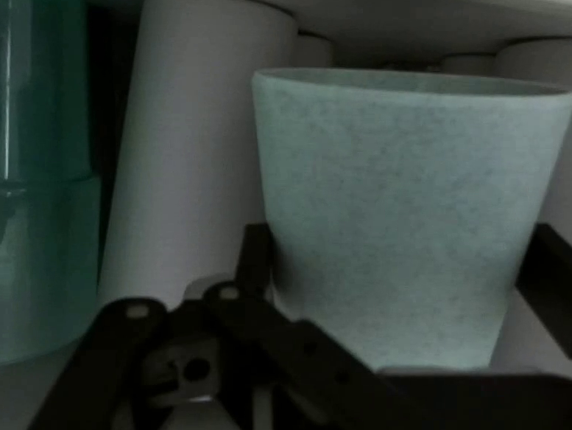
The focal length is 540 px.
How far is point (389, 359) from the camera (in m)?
0.139
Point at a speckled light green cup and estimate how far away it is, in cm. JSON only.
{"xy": [408, 157], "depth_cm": 11.7}
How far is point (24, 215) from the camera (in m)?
0.194
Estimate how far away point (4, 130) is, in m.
0.188
